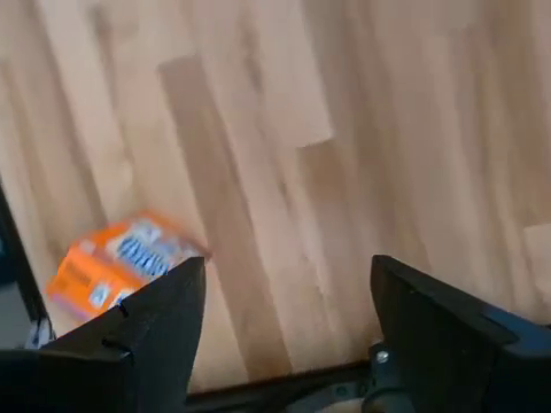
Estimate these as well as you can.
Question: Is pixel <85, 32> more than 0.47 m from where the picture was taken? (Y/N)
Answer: N

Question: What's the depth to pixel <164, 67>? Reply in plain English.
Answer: Looks like 0.322 m.

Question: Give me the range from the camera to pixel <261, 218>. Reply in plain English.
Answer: Roughly 0.336 m from the viewpoint.

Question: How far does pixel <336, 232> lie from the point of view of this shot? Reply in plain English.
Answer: Its depth is about 0.333 m.

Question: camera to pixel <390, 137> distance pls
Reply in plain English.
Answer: Somewhere near 0.318 m.

